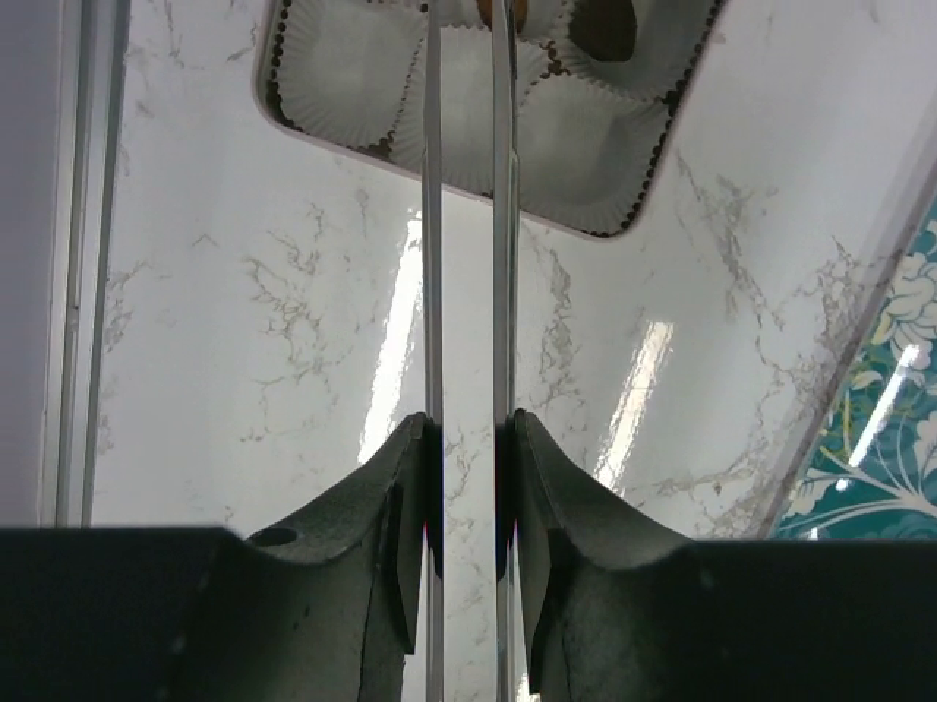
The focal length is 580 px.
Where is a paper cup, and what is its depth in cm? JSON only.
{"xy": [587, 139], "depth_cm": 29.1}
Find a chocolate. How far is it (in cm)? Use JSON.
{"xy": [603, 28], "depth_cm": 26.5}
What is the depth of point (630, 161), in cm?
28.3
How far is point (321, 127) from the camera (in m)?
0.281
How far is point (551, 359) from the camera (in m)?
0.334
